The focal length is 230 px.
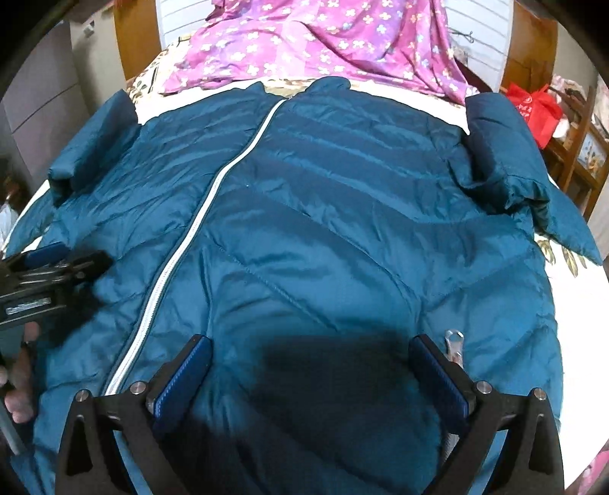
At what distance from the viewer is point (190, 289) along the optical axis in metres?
0.11

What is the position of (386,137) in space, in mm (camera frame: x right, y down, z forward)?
(88, -148, 219)

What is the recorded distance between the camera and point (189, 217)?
0.15 metres

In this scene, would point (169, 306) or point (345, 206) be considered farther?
point (345, 206)

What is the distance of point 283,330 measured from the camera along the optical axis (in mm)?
99

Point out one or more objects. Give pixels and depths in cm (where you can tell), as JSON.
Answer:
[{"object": "large teal puffer jacket", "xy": [324, 213], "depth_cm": 14.0}, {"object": "white zipper", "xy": [183, 244], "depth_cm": 13.3}, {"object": "floral bedsheet", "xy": [571, 289]}, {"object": "red bag", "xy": [537, 110]}, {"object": "purple flowered sheet", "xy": [312, 42]}]

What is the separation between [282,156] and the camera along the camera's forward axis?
0.613 feet

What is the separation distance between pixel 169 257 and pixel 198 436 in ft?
0.34

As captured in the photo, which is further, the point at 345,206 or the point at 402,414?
the point at 345,206

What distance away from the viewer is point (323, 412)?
80 millimetres

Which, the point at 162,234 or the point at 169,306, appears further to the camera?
the point at 162,234

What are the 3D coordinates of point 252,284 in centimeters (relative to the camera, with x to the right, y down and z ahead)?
(-2.6, 0.7, 11.1)

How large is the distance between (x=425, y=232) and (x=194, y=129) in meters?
0.29

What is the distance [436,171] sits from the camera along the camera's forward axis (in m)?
0.19

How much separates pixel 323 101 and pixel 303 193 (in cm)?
21.5

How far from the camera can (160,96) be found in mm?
533

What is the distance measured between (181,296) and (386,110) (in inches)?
12.71

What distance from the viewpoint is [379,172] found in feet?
0.58
